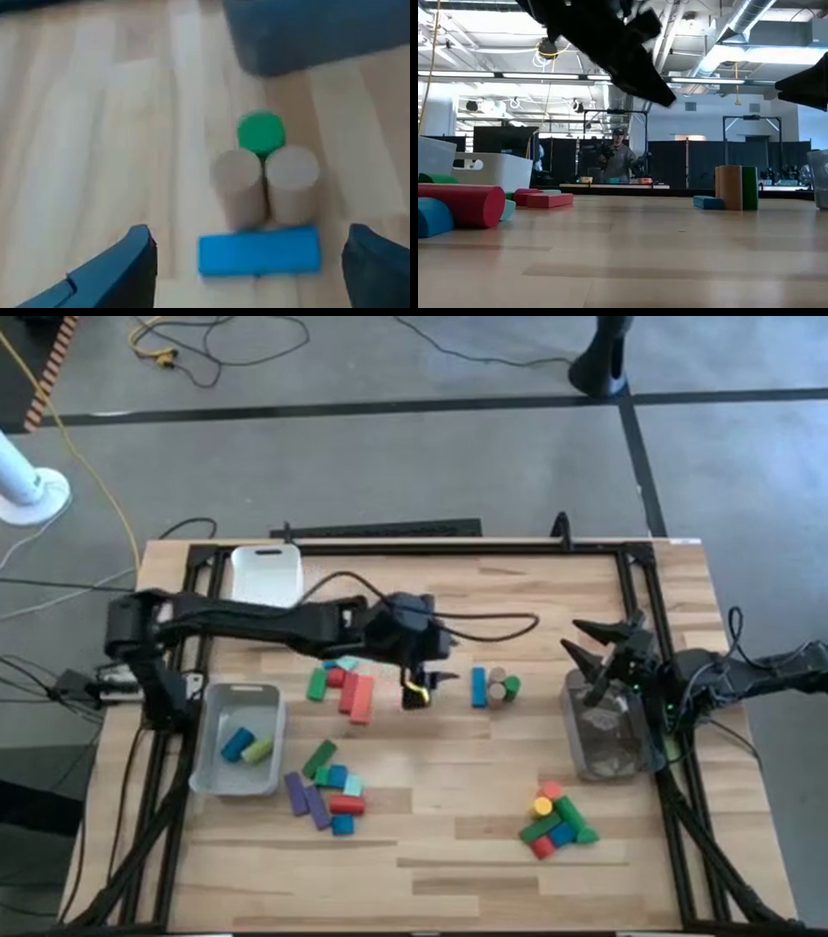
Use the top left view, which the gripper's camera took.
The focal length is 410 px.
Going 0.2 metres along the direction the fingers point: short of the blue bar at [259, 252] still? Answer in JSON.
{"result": false}
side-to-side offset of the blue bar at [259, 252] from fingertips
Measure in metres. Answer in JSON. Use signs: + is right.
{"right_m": 0.019}
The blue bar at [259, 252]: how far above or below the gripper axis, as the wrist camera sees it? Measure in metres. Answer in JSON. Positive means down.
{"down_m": 0.074}
